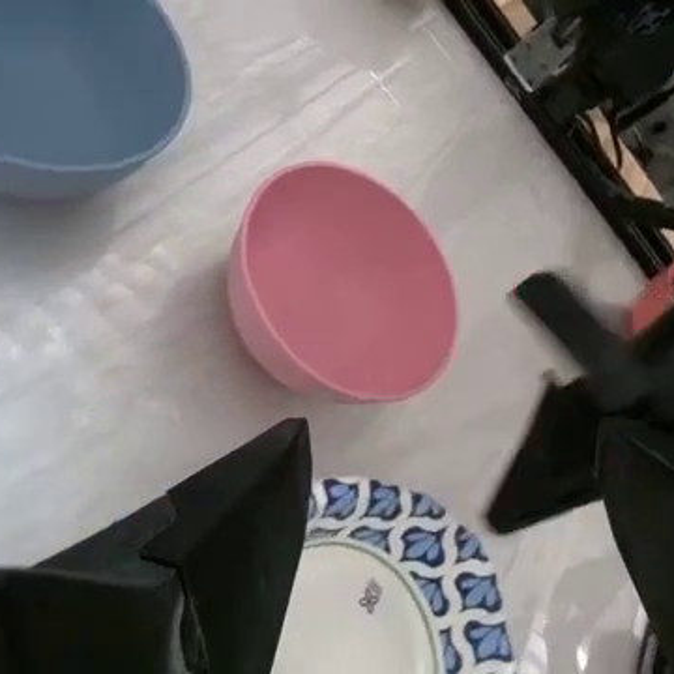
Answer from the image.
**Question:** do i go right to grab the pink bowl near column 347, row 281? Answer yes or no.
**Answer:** No.

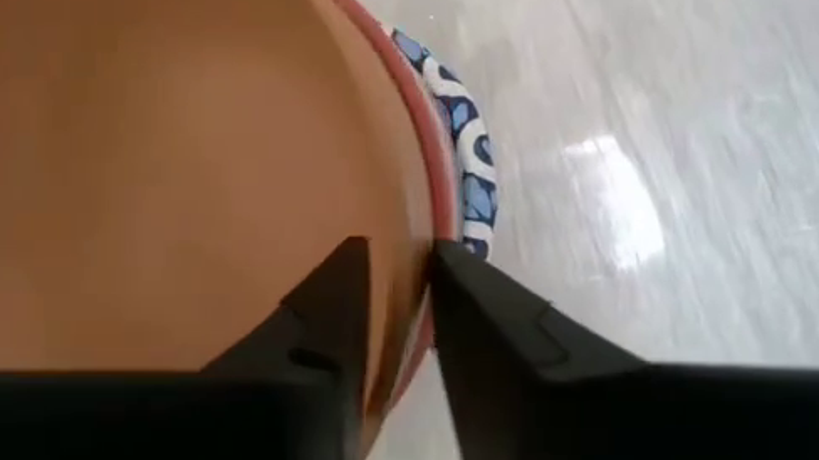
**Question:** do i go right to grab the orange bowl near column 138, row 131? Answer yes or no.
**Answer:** No.

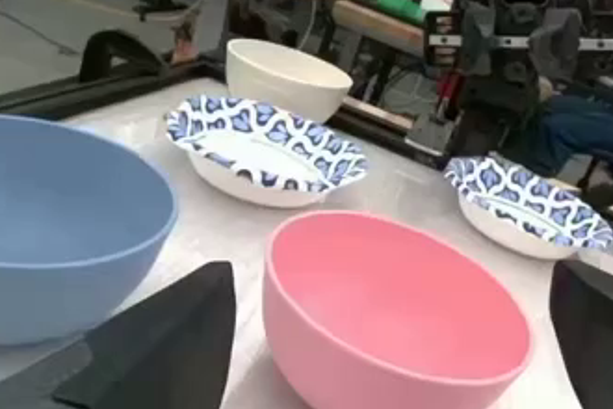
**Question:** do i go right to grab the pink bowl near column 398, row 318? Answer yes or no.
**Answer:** Yes.

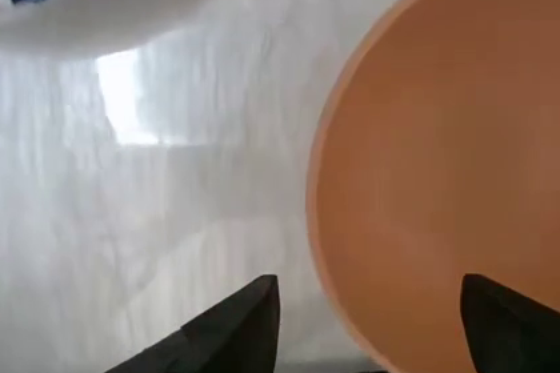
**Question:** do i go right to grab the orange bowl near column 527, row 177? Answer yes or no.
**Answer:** Yes.

